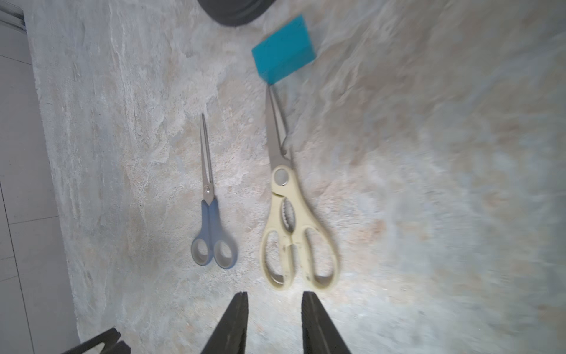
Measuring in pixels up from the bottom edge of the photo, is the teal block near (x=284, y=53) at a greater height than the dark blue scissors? yes
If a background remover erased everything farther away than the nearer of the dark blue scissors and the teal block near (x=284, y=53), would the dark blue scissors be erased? yes
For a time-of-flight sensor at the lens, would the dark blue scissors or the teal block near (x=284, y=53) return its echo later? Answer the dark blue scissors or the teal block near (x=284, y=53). the dark blue scissors
